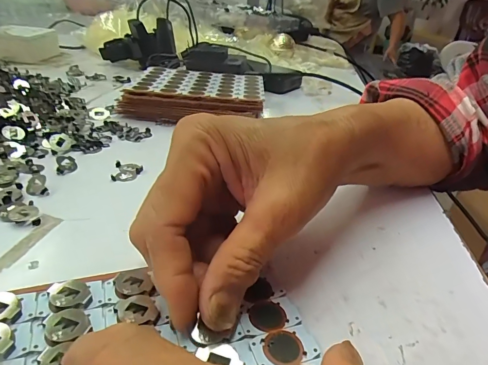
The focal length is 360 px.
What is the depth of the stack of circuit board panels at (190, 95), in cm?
42.9
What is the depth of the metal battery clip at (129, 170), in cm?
29.2
